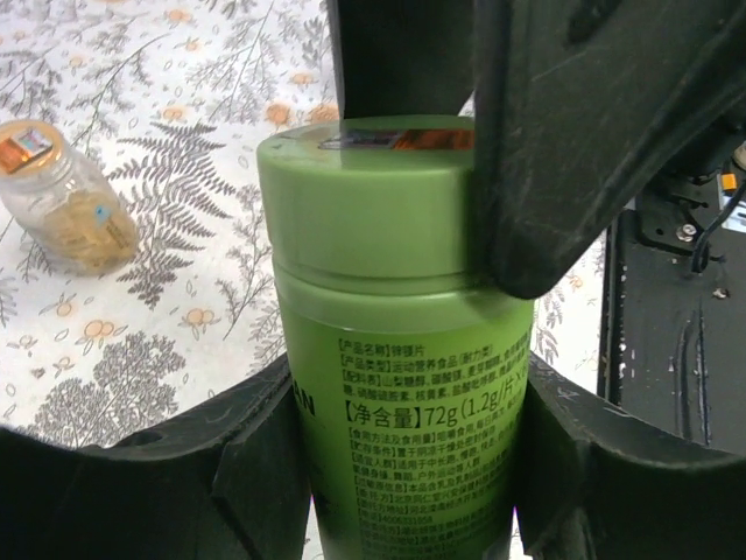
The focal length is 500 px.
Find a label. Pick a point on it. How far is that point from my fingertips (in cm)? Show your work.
Where the fingertips would meet: at (413, 348), depth: about 14.9 cm
Label: at (409, 399), depth: about 8.7 cm
Ahead = object depth - fingertip depth = 8.7 - 14.9 = -6.2 cm
Right of the fingertips: about 0.0 cm
Down from the fingertips: about 0.1 cm
Straight-line distance = sqrt(ahead^2 + right^2 + down^2) = sqrt((-6.2)^2 + 0.0^2 + 0.1^2) = 6.2 cm
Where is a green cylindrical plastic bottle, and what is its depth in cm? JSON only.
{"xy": [406, 337], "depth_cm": 8.2}
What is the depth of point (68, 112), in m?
0.38
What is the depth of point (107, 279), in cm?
32.5
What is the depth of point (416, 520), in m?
0.10
